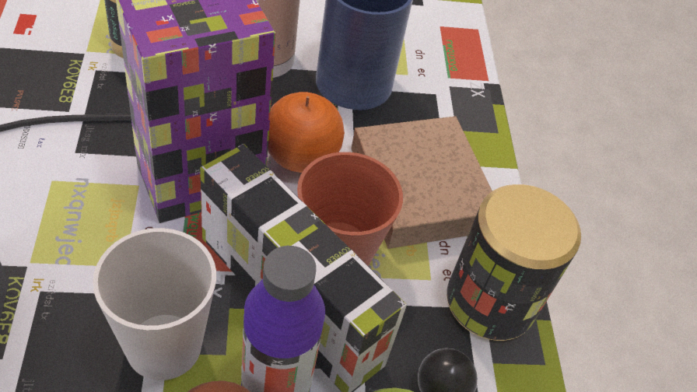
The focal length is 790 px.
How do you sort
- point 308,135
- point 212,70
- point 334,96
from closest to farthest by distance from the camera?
point 212,70 → point 308,135 → point 334,96

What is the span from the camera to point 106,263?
512 mm

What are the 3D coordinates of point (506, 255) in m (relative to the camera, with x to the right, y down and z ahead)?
(0.108, 0.040, 0.534)

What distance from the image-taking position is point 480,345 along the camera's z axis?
0.611 m

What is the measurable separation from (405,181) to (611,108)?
119.4cm

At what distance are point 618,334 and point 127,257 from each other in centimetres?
105.2

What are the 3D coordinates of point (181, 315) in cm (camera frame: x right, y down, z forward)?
(-12.5, 8.9, 58.7)

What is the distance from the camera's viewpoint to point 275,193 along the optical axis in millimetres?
563

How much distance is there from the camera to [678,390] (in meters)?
1.305

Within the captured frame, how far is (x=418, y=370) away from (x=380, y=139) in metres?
0.219

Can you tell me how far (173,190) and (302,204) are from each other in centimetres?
12.1

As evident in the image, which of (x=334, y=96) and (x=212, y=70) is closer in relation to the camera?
(x=212, y=70)

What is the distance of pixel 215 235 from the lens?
613 mm

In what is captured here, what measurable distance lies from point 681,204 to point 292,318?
131.3 centimetres

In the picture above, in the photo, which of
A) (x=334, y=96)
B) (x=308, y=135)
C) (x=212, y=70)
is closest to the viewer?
(x=212, y=70)

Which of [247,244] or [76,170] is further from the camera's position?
[76,170]

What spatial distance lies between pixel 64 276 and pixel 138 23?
0.208 metres

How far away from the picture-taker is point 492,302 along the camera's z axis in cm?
57.4

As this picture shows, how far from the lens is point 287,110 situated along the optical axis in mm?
657

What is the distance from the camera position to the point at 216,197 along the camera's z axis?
57.4 centimetres

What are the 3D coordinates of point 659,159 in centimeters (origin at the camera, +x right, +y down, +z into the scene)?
(64.9, -7.6, 164.2)

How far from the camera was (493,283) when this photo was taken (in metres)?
0.559

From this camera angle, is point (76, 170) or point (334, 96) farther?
point (334, 96)
